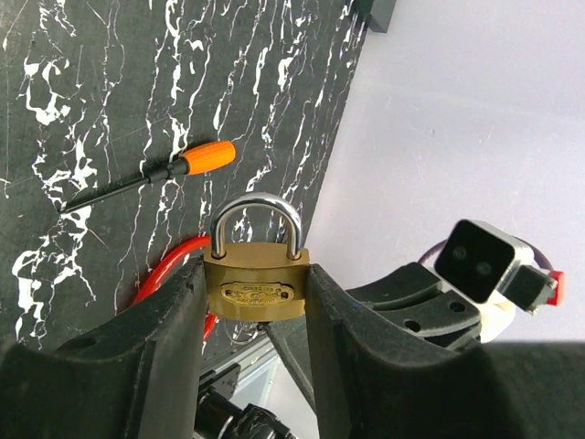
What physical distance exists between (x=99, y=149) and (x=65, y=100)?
46mm

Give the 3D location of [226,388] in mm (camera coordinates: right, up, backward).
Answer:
(-111, -280, -646)

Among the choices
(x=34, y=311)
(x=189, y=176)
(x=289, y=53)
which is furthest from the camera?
(x=289, y=53)

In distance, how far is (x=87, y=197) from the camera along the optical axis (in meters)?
0.30

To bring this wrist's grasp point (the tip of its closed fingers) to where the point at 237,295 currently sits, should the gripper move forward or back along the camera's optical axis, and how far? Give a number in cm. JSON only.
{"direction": "back", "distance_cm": 1.9}

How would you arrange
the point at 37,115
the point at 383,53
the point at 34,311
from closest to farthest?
the point at 37,115, the point at 34,311, the point at 383,53

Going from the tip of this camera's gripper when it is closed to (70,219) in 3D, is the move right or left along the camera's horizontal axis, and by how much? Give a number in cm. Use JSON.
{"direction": "left", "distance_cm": 15.8}

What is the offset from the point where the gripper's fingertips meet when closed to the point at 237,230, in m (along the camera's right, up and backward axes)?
(-0.060, 0.004, -0.372)

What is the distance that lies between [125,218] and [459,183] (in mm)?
532

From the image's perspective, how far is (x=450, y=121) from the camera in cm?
66.5

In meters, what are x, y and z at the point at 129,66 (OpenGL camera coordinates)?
(-0.126, 0.118, -0.295)

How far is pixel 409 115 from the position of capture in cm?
69.1

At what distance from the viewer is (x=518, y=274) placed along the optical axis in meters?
0.24

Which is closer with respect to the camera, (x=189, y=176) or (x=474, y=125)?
(x=189, y=176)

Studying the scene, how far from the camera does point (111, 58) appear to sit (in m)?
0.28

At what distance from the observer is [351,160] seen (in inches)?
28.96

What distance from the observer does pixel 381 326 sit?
0.09 m

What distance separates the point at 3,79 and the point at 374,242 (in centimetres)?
61.1

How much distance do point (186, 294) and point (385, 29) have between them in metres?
0.70

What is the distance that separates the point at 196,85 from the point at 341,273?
0.49 metres

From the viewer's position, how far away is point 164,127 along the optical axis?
349 millimetres

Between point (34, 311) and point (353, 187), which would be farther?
point (353, 187)

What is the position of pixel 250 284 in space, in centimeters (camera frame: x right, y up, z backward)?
(-1.4, -2.1, -12.8)

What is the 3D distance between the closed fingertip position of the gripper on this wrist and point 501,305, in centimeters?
17.2

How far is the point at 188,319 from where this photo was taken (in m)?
0.10

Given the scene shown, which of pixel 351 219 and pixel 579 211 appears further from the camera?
pixel 351 219

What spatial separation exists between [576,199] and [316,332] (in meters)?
0.65
